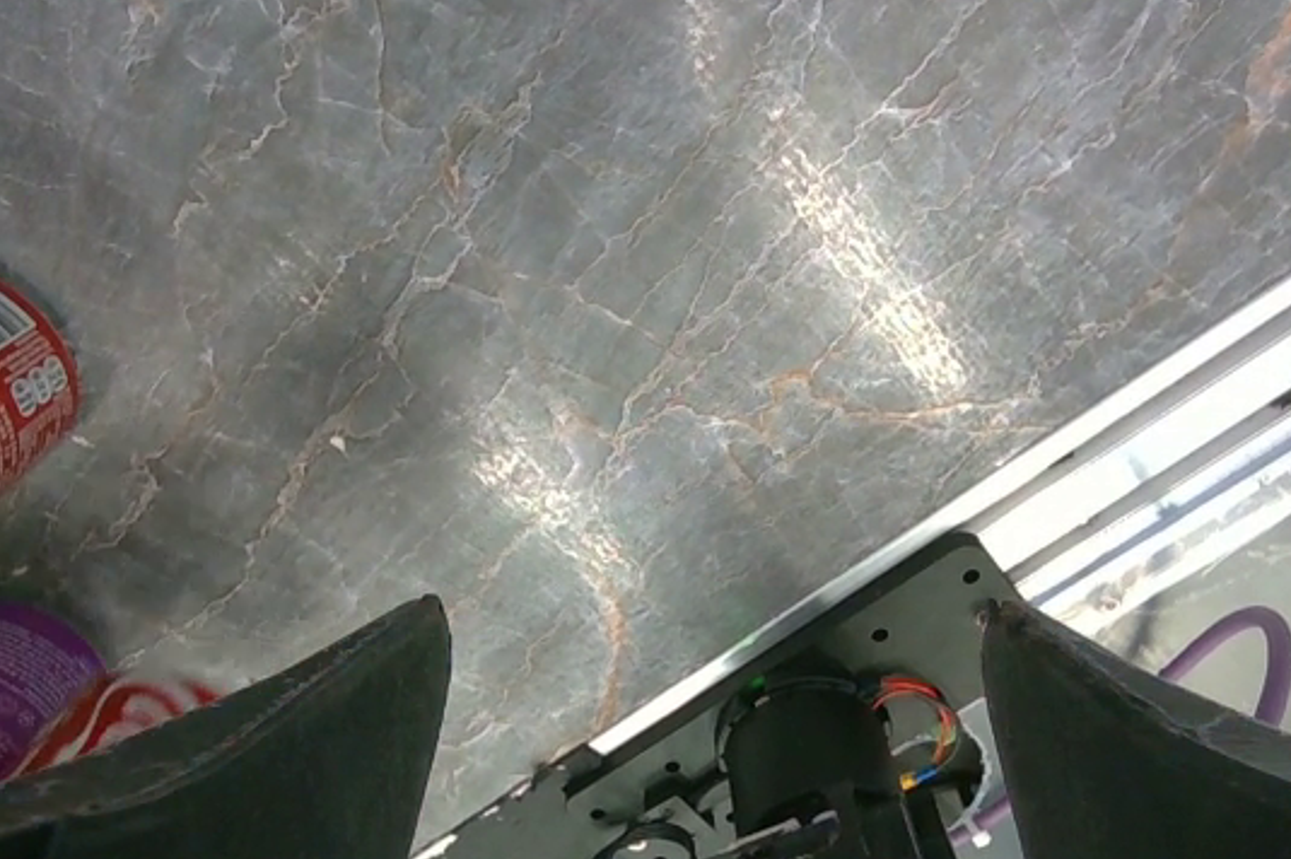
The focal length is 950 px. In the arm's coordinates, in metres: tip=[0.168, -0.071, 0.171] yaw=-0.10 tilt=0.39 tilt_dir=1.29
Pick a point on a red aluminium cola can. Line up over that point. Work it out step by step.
Red aluminium cola can: pixel (13, 365)
Spot straight below the gripper: (675, 322)
Offset right in the picture ≈ -0.179 m
Offset up in the picture ≈ 0.004 m
Picture right, in the arm's axes = (cos(yaw), sin(yaw)) = (cos(-0.10), sin(-0.10)) = (0.995, -0.100)
Picture up, in the arm's axes = (-sin(yaw), cos(yaw)) = (0.100, 0.995)
Move = offset right · picture right + offset up · picture up = -0.179 · (0.995, -0.100) + 0.004 · (0.100, 0.995) = (-0.178, 0.022) m
Goal = tip + move = (0.168, -0.071) + (-0.178, 0.022) = (-0.010, -0.049) m
Length of the move = √((-0.178)² + 0.022²) = 0.179 m
Lined up already (within 0.02 m)? 0.179 ≥ 0.02, so no
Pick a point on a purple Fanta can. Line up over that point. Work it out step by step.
Purple Fanta can: pixel (18, 662)
Spot straight below the gripper: (675, 322)
Offset right in the picture ≈ -0.214 m
Offset up in the picture ≈ -0.096 m
Picture right, in the arm's axes = (cos(yaw), sin(yaw)) = (cos(-0.10), sin(-0.10)) = (0.995, -0.100)
Picture up, in the arm's axes = (-sin(yaw), cos(yaw)) = (0.100, 0.995)
Move = offset right · picture right + offset up · picture up = -0.214 · (0.995, -0.100) + (-0.096) · (0.100, 0.995) = (-0.223, -0.074) m
Goal = tip + move = (0.168, -0.071) + (-0.223, -0.074) = (-0.055, -0.145) m
Length of the move = √((-0.223)² + (-0.074)²) = 0.235 m
Lined up already (within 0.02 m)? 0.235 ≥ 0.02, so no
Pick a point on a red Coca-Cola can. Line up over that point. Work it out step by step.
Red Coca-Cola can: pixel (121, 705)
Spot straight below the gripper: (675, 322)
Offset right in the picture ≈ -0.206 m
Offset up in the picture ≈ -0.135 m
Picture right, in the arm's axes = (cos(yaw), sin(yaw)) = (cos(-0.10), sin(-0.10)) = (0.995, -0.100)
Picture up, in the arm's axes = (-sin(yaw), cos(yaw)) = (0.100, 0.995)
Move = offset right · picture right + offset up · picture up = -0.206 · (0.995, -0.100) + (-0.135) · (0.100, 0.995) = (-0.218, -0.114) m
Goal = tip + move = (0.168, -0.071) + (-0.218, -0.114) = (-0.050, -0.185) m
Length of the move = √((-0.218)² + (-0.114)²) = 0.246 m
Lined up already (within 0.02 m)? 0.246 ≥ 0.02, so no
